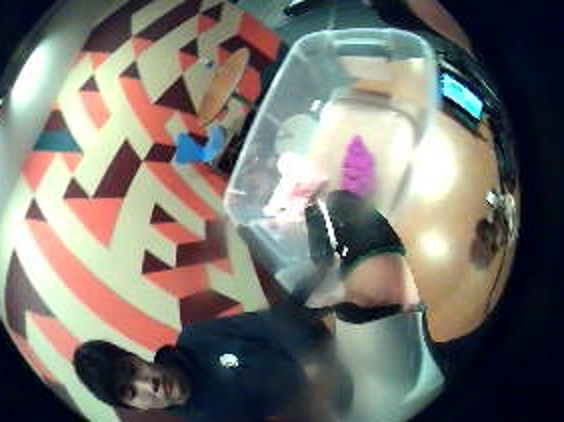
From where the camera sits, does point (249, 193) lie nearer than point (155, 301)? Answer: Yes.
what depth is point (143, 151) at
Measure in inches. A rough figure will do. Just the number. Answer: 49
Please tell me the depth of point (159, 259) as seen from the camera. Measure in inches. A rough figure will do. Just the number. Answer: 38
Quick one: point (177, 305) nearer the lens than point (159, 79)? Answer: Yes.
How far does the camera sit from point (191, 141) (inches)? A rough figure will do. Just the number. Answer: 58
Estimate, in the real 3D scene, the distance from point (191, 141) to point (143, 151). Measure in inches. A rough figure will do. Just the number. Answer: 24
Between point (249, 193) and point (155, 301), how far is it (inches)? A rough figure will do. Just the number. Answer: 43
